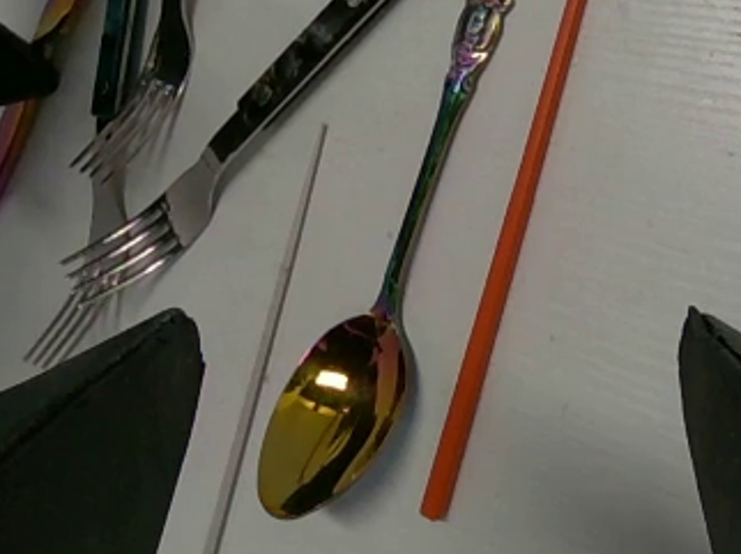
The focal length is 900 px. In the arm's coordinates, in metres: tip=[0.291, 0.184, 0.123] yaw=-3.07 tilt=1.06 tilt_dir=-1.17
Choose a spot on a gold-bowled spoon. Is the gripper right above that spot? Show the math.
Gold-bowled spoon: pixel (334, 408)
Spot straight below the gripper: (661, 324)
Error right in the picture ≈ -0.091 m
Error up in the picture ≈ -0.026 m
Picture right, in the arm's axes = (cos(yaw), sin(yaw)) = (cos(-3.07), sin(-3.07)) = (-0.997, -0.072)
Picture up, in the arm's axes = (-sin(yaw), cos(yaw)) = (0.072, -0.997)
Move = error right × picture right + error up × picture up = -0.091 × (-0.997, -0.072) + (-0.026) × (0.072, -0.997) = (0.089, 0.032) m
Target = tip + move = (0.291, 0.184) + (0.089, 0.032) = (0.380, 0.216) m
Distance to move = √(0.089² + 0.032²) = 0.095 m
Lined up (within 0.02 m)? 0.095 ≥ 0.02, so no
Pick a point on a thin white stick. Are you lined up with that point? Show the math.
Thin white stick: pixel (240, 428)
Spot straight below the gripper: (661, 324)
Error right in the picture ≈ -0.154 m
Error up in the picture ≈ -0.039 m
Picture right, in the arm's axes = (cos(yaw), sin(yaw)) = (cos(-3.07), sin(-3.07)) = (-0.997, -0.072)
Picture up, in the arm's axes = (-sin(yaw), cos(yaw)) = (0.072, -0.997)
Move = error right × picture right + error up × picture up = -0.154 × (-0.997, -0.072) + (-0.039) × (0.072, -0.997) = (0.151, 0.050) m
Target = tip + move = (0.291, 0.184) + (0.151, 0.050) = (0.442, 0.234) m
Distance to move = √(0.151² + 0.050²) = 0.159 m
Lined up (within 0.02 m)? 0.159 ≥ 0.02, so no
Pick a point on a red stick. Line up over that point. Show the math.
Red stick: pixel (516, 208)
Spot straight below the gripper: (661, 324)
Error right in the picture ≈ -0.042 m
Error up in the picture ≈ 0.033 m
Picture right, in the arm's axes = (cos(yaw), sin(yaw)) = (cos(-3.07), sin(-3.07)) = (-0.997, -0.072)
Picture up, in the arm's axes = (-sin(yaw), cos(yaw)) = (0.072, -0.997)
Move = error right × picture right + error up × picture up = -0.042 × (-0.997, -0.072) + 0.033 × (0.072, -0.997) = (0.044, -0.030) m
Target = tip + move = (0.291, 0.184) + (0.044, -0.030) = (0.335, 0.154) m
Distance to move = √(0.044² + (-0.030)²) = 0.053 m
Lined up already (within 0.02 m)? 0.053 ≥ 0.02, so no
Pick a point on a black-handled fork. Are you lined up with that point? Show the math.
Black-handled fork: pixel (318, 58)
Spot straight below the gripper: (661, 324)
Error right in the picture ≈ -0.110 m
Error up in the picture ≈ 0.085 m
Picture right, in the arm's axes = (cos(yaw), sin(yaw)) = (cos(-3.07), sin(-3.07)) = (-0.997, -0.072)
Picture up, in the arm's axes = (-sin(yaw), cos(yaw)) = (0.072, -0.997)
Move = error right × picture right + error up × picture up = -0.110 × (-0.997, -0.072) + 0.085 × (0.072, -0.997) = (0.116, -0.077) m
Target = tip + move = (0.291, 0.184) + (0.116, -0.077) = (0.407, 0.107) m
Distance to move = √(0.116² + (-0.077)²) = 0.139 m
Lined up (within 0.02 m)? 0.139 ≥ 0.02, so no
